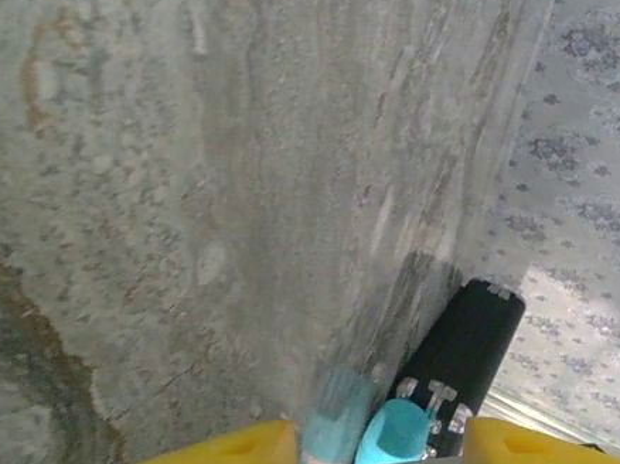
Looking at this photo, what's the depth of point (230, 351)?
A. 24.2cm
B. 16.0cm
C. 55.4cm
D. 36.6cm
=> B. 16.0cm
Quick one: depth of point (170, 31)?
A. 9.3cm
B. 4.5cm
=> A. 9.3cm
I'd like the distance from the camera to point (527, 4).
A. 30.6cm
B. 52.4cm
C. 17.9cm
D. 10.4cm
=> A. 30.6cm
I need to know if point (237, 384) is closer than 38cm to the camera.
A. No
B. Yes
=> B. Yes
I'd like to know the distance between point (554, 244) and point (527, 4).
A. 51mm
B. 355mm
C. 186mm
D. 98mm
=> B. 355mm
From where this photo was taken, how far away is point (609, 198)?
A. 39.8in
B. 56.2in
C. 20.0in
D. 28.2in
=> C. 20.0in
